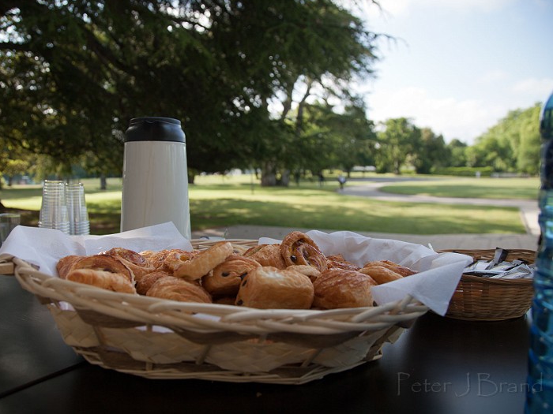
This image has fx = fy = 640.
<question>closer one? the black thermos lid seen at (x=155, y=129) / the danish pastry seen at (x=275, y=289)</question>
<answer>The danish pastry</answer>
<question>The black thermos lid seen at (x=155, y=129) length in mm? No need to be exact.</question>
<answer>99mm</answer>
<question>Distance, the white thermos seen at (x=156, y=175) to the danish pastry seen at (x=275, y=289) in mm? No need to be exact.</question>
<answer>549mm</answer>
